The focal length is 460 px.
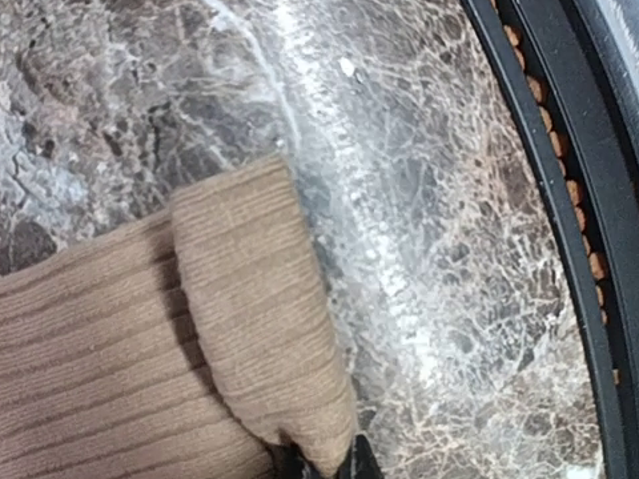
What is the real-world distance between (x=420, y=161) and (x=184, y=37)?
0.07m

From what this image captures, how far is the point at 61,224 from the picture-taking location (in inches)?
3.62

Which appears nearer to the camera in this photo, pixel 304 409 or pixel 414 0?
pixel 304 409

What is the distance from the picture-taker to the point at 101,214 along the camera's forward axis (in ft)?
0.31

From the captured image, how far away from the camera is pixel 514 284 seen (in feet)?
0.38

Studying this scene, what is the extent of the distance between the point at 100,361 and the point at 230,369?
34 millimetres

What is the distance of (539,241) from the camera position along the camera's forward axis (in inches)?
4.61

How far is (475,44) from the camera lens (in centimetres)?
11.5

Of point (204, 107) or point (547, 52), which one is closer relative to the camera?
point (204, 107)

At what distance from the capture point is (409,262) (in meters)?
0.11

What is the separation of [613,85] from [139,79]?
0.480 ft

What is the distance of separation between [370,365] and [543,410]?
5.8 centimetres

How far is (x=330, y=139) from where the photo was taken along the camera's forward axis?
4.15 inches

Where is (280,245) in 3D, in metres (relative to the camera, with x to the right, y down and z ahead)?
(-0.008, 0.001, 0.088)

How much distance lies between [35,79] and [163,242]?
0.171ft

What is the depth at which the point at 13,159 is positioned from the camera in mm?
90

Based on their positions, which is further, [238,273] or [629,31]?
[629,31]

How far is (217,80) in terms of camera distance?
100mm

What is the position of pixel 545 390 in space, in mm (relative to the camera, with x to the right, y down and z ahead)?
(65, 45, 117)

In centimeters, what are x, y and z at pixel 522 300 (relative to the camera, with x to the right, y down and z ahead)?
(5.5, 1.7, 11.5)

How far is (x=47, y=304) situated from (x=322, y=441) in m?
0.07
